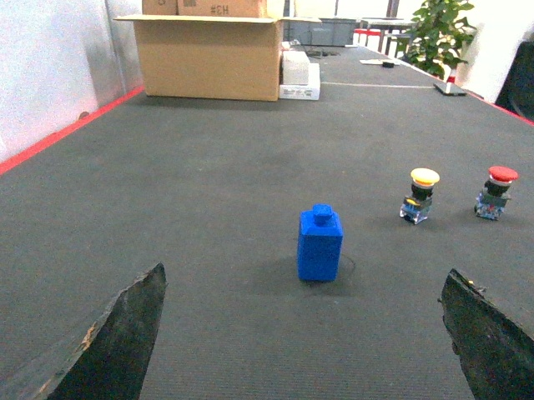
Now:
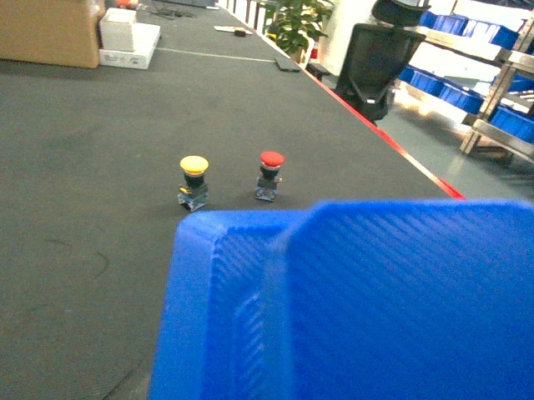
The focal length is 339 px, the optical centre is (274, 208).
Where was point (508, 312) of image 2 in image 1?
out of view
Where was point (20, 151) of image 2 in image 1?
[246, 166]
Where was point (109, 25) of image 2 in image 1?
[289, 64]
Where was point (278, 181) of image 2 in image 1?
[507, 198]
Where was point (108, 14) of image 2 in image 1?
[285, 55]
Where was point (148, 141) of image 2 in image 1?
[346, 159]
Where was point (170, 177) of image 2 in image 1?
[381, 191]
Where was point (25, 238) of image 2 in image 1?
[277, 236]
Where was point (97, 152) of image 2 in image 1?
[306, 168]
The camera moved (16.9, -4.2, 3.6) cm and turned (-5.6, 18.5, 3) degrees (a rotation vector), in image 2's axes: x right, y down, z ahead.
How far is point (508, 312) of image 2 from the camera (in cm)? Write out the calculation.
Same point in image 1: out of view, so can't triangulate
Estimated depth ≈ 8.8 cm
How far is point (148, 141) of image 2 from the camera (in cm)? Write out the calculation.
Same point in image 1: (346, 159)
Lens distortion: small
Without the rotation = (346, 159) rotated by (5.6, -18.5, -3) degrees = (232, 124)
Shift in x = 232 − 148 = 84 px
Pixels from centre = 232 − 274 = -42 px
Depth = (focal length × move right − pixels from centre × move ahead) / shift = (339 × 16.9 − (-42) × 3.6) / 84 = (5729.1 − (-151.2)) / 84 = 5880.3 / 84 = 70.0 cm
